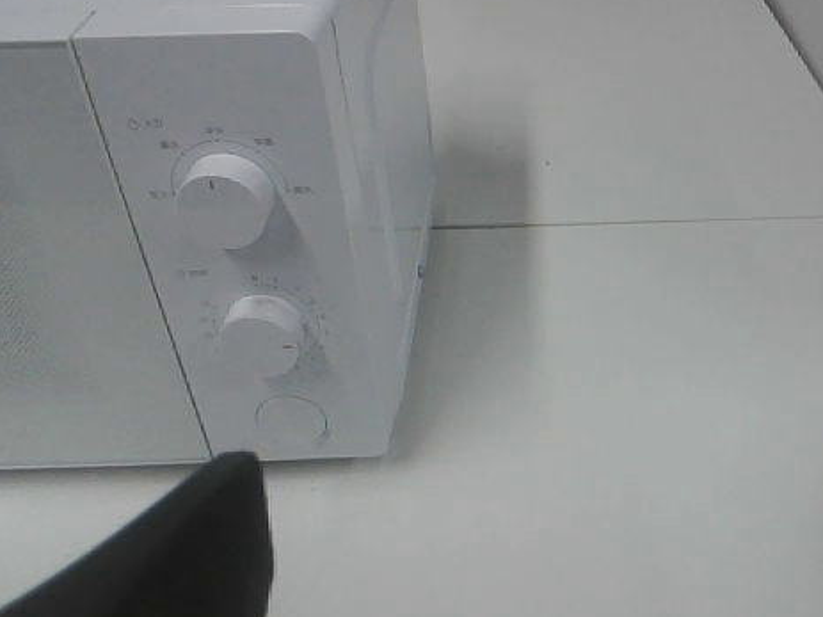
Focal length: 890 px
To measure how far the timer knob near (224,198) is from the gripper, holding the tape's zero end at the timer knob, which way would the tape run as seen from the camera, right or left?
right

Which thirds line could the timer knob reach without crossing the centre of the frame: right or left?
left

